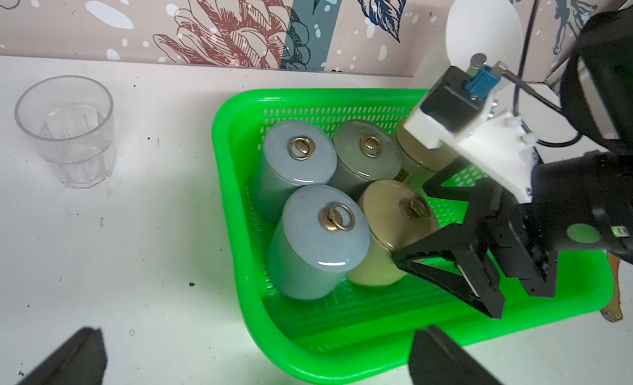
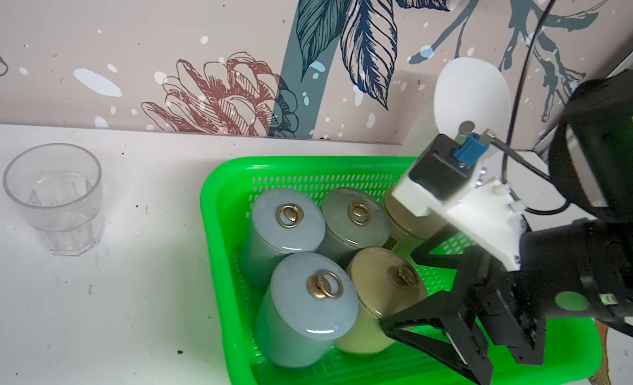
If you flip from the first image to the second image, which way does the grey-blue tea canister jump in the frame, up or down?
down
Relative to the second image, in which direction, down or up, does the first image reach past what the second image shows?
down
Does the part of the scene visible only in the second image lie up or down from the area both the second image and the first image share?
up
